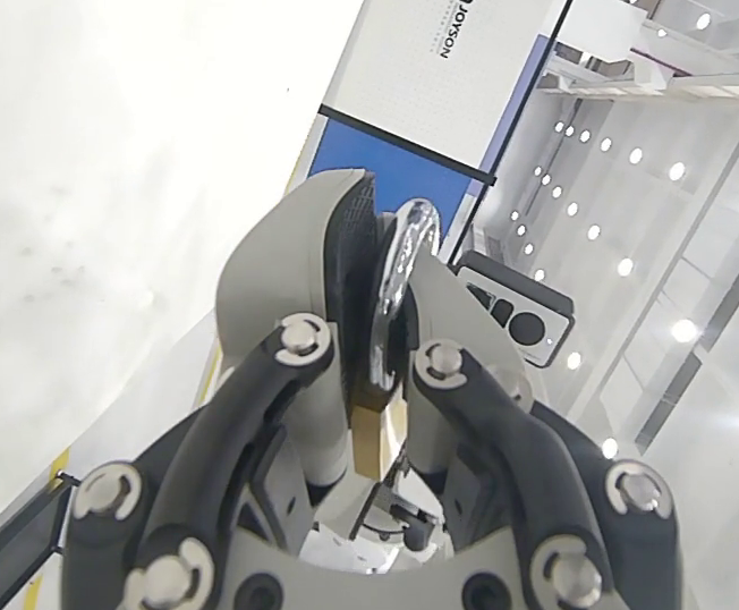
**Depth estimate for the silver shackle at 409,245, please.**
0.12 metres

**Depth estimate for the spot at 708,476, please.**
5.11 metres

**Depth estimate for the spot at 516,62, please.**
2.70 metres

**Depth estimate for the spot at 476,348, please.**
0.10 metres

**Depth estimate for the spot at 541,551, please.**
0.07 metres

